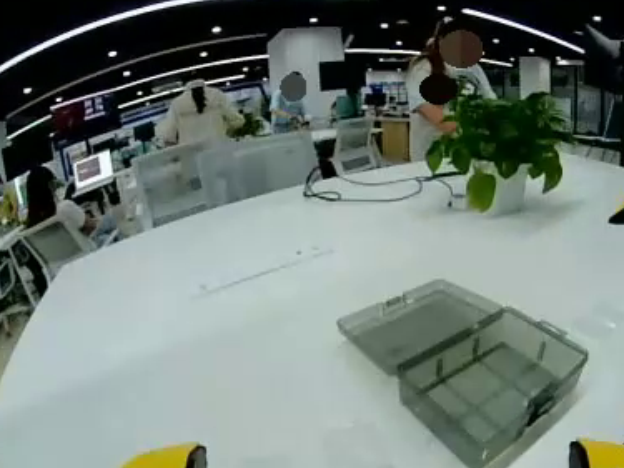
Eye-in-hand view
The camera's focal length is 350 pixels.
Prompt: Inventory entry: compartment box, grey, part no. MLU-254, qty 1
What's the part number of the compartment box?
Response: The part number is MLU-254.

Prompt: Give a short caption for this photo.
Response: White office table with a box and potted plant

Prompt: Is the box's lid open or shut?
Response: The lid is open.

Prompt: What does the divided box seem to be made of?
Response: It seems to be made of translucent grey plastic.

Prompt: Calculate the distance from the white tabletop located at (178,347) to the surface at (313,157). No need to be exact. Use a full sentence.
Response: The distance of the white tabletop located at (178,347) from the surface at (313,157) is about 1000 mm.

